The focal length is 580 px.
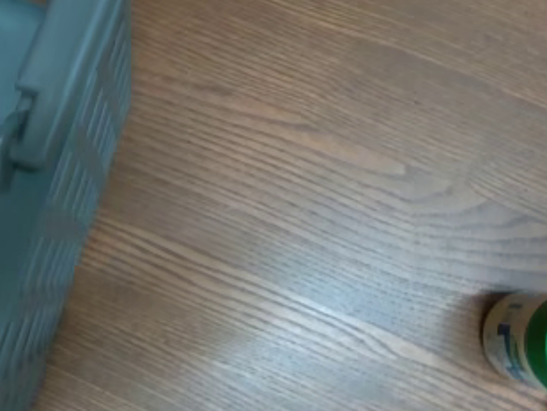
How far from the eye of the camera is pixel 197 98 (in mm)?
435

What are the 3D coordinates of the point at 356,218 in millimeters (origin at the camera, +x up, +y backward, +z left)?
(-10, -437, -62)

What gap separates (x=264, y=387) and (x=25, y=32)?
312 mm

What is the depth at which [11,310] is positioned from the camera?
15.1cm

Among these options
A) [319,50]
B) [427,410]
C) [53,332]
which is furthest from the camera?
[319,50]

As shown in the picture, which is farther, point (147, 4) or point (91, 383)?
point (147, 4)

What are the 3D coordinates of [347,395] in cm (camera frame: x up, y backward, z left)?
(-13.6, -41.8, -5.2)

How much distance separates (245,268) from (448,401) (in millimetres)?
176

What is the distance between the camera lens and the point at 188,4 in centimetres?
44.5

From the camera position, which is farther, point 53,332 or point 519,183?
point 519,183

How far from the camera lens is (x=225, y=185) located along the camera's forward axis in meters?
0.43

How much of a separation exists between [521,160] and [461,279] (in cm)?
10.7

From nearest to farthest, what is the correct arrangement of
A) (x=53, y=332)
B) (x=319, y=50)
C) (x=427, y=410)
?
(x=53, y=332) → (x=427, y=410) → (x=319, y=50)

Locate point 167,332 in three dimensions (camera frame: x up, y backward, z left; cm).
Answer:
(-9.0, -40.9, 7.6)

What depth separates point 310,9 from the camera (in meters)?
0.46

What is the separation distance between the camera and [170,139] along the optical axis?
429mm

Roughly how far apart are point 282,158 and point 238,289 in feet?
0.34

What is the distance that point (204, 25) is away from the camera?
0.44 meters

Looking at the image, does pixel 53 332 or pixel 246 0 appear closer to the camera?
pixel 53 332

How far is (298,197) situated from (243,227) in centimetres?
4.7

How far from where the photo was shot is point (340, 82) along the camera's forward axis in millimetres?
450

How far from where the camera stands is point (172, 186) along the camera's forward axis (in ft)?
1.39

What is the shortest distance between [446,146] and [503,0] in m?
0.14
